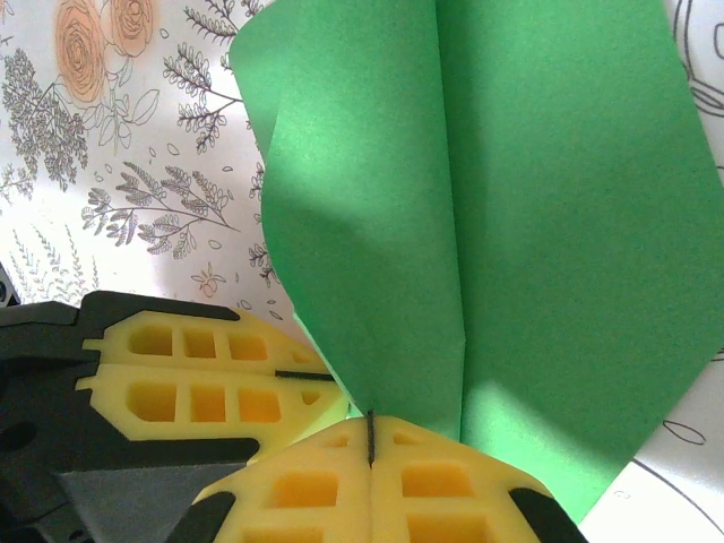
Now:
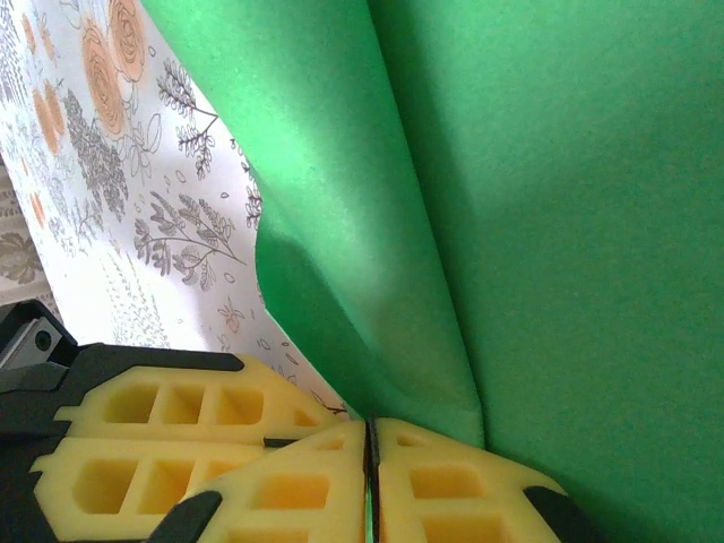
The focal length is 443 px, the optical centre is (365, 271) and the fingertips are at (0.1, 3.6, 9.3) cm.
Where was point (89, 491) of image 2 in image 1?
[141, 405]
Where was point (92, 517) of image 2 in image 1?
[151, 424]
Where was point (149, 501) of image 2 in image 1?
[198, 413]
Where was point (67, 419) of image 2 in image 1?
[95, 348]
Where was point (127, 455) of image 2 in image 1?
[164, 379]
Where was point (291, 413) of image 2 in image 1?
[290, 354]
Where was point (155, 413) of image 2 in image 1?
[176, 348]
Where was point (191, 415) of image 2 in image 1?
[207, 351]
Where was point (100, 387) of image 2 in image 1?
[116, 325]
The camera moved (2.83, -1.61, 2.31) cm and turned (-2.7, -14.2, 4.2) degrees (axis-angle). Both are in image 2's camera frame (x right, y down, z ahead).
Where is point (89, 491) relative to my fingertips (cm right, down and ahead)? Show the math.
Match in image 1: (141, 405)
Lens distortion: small
Corrected for the turn = (141, 405) rotated by (2.7, 14.2, -4.2) degrees = (276, 383)
Shift in x = 276 - 89 = 187 px
Pixels from centre = 276 - 365 = -89 px
Depth = (focal length * move right - pixels from centre * move ahead) / shift = (443 * 2.83 - (-89) * 2.31) / 187 = (1253.69 - (-205.59)) / 187 = 1459.28 / 187 = 7.8 cm
Right of the camera = (x - centre x) * depth / focal length = (89 - 365) * 7.8 / 443 = -4.9 cm
Down from the camera = (y - centre y) * depth / focal length = (491 - 271) * 7.8 / 443 = 3.9 cm
From the fingertips = (right, down, depth) - fingertips = (-4.9, 3.9, 7.8) - (0.1, 3.6, 9.3) = (-5.0, 0.3, -1.5) cm
Is that point where the fingertips would close? no
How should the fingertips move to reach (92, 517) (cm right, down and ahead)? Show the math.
Match in image 1: (151, 424)
Lens distortion: small
Corrected for the turn = (151, 424) rotated by (2.7, 14.2, -4.2) degrees = (286, 400)
Shift in x = 286 - 92 = 194 px
Pixels from centre = 286 - 365 = -79 px
Depth = (focal length * move right - pixels from centre * move ahead) / shift = (443 * 2.83 - (-79) * 2.31) / 194 = (1253.69 - (-182.49)) / 194 = 1436.18 / 194 = 7.4 cm
Right of the camera = (x - centre x) * depth / focal length = (92 - 365) * 7.4 / 443 = -4.6 cm
Down from the camera = (y - centre y) * depth / focal length = (517 - 271) * 7.4 / 443 = 4.1 cm
From the fingertips = (right, down, depth) - fingertips = (-4.6, 4.1, 7.4) - (0.1, 3.6, 9.3) = (-4.7, 0.5, -1.9) cm
Is that point where the fingertips would close? maybe
